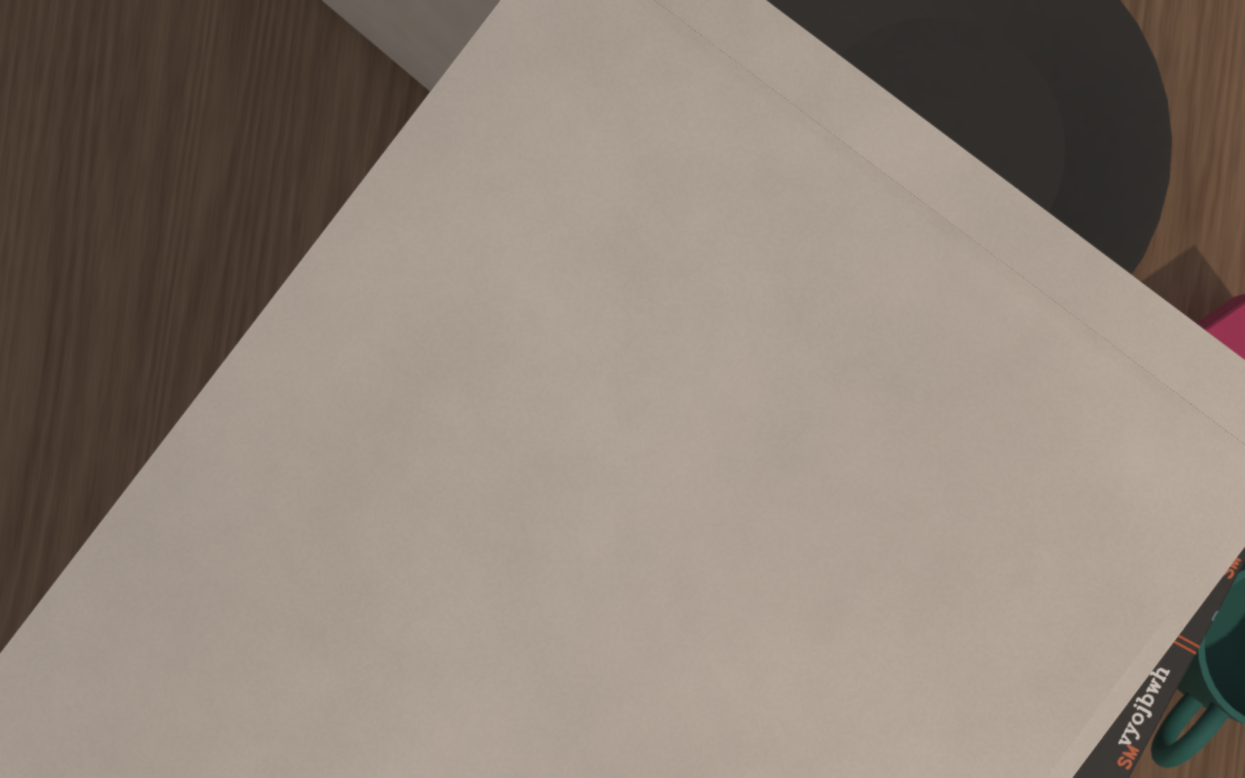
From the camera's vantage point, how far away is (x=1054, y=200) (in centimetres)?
103.9

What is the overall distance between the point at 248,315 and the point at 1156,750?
0.480m

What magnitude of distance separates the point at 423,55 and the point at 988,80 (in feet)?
0.967

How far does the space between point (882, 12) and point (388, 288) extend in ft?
2.196

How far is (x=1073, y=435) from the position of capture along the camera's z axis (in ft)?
1.358

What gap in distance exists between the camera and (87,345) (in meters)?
1.040

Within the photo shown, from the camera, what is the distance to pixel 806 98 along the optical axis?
1.364ft

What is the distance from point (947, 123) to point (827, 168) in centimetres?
64.2

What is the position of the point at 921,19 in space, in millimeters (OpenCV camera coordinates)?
(147, -181, 1042)

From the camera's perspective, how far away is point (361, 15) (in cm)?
95.9

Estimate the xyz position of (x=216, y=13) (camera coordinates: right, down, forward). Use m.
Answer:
(-0.200, -0.185, 1.046)

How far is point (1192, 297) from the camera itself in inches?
41.01

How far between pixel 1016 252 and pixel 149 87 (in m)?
0.713

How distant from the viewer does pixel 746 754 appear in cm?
41.2

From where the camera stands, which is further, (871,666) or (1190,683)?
(1190,683)

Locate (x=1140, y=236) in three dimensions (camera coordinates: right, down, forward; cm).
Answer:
(24.9, -7.3, 102.3)

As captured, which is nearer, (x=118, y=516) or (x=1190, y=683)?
(x=118, y=516)

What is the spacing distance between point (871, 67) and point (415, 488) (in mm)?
672

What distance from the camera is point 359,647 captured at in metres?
0.412

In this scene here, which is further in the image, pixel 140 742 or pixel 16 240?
pixel 16 240

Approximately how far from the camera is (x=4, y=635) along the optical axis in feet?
3.397
